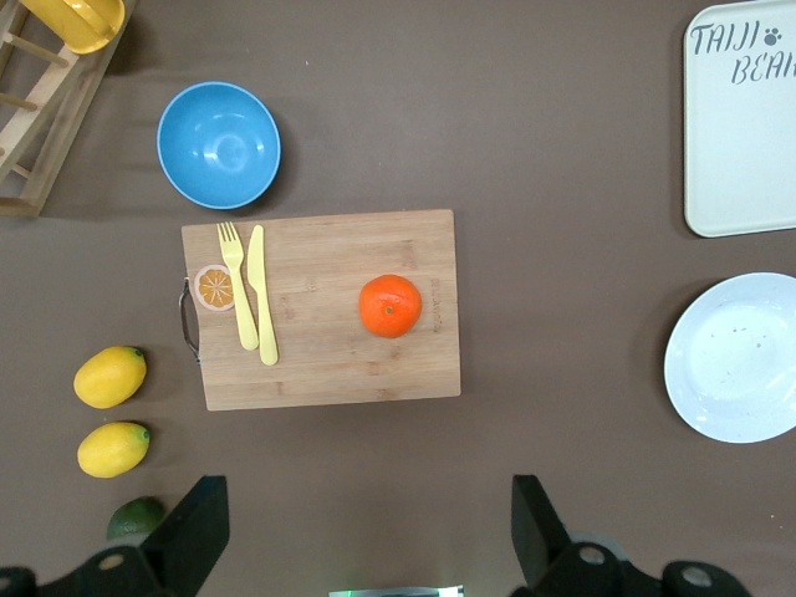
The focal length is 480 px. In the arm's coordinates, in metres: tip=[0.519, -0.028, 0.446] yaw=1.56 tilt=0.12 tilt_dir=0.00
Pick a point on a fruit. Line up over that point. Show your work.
Fruit: pixel (391, 301)
Going straight down, the gripper lands at: (392, 286)
Offset right in the image ≈ -0.001 m
Offset up in the image ≈ -0.015 m
Image right, in the arm's axes = (cos(yaw), sin(yaw)) = (cos(1.56), sin(1.56)) = (0.011, 1.000)
Image up, in the arm's axes = (-sin(yaw), cos(yaw)) = (-1.000, 0.011)
Move = offset right × image right + offset up × image up = -0.001 × (0.011, 1.000) + (-0.015) × (-1.000, 0.011) = (0.015, -0.001) m
Goal = tip + move = (0.519, -0.028) + (0.015, -0.001) = (0.534, -0.029) m
Length of the move = √(0.015² + (-0.001)²) = 0.015 m
Lined up to begin with (within 0.02 m)? 0.015 < 0.02, so yes
